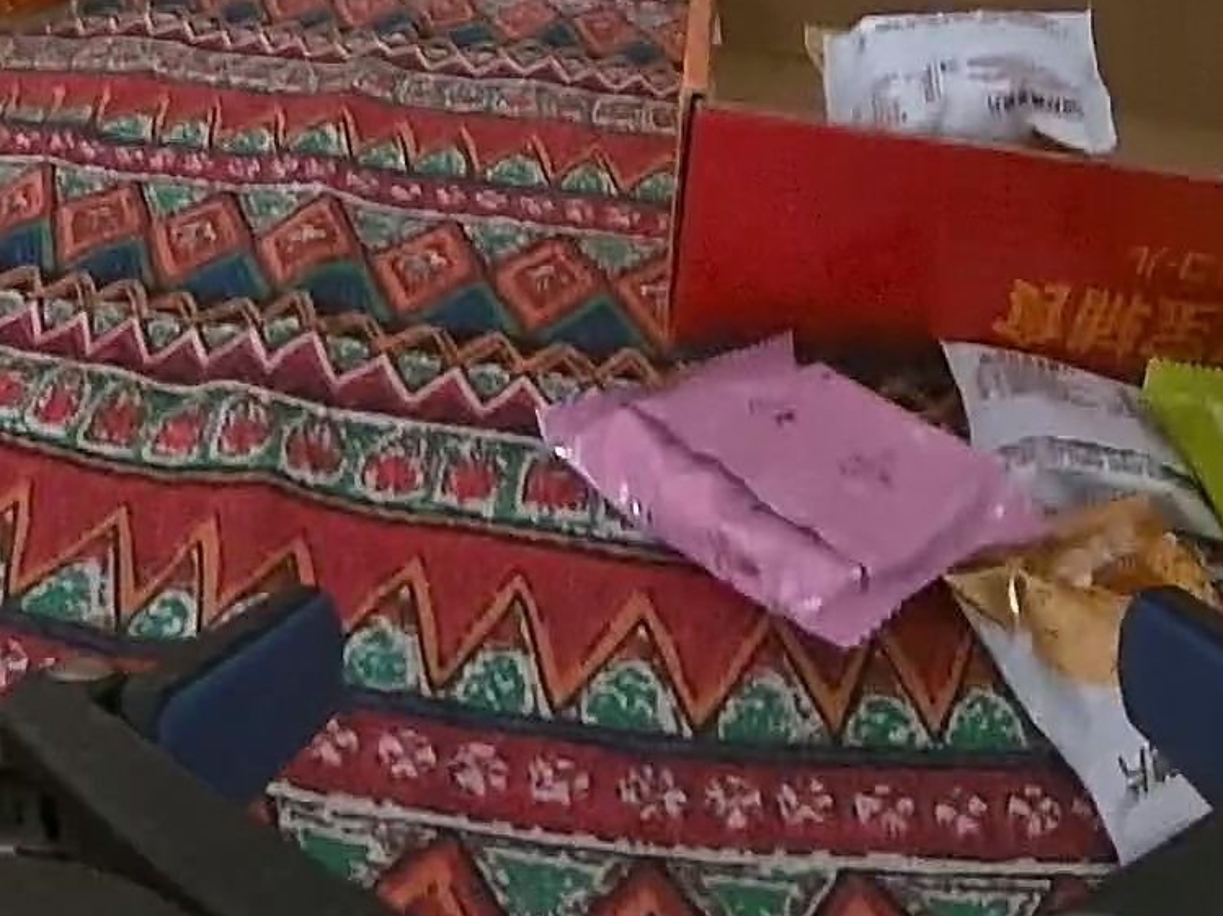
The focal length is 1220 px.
If y increases upward from the bottom of the image, is the y of the orange-and-white packet near (x=1089, y=618) minus the y of the white packet near (x=967, y=75) positive or negative? Answer in JSON.
Answer: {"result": "negative"}
In the camera image, is it false that the orange-and-white packet near (x=1089, y=618) isn't on the pink packet near (x=786, y=479)'s right? Answer in JSON.
Answer: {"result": "yes"}
To push the white packet near (x=967, y=75) off the farther of the photo's left and right edges, which side of it do I poke, left or right? Answer in JSON.
Answer: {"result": "right"}
Scrolling through this picture from its lower end, which of the pink packet near (x=786, y=479) or the orange-and-white packet near (x=1089, y=618) do you come across first? Answer in JSON.
Answer: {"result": "the orange-and-white packet"}
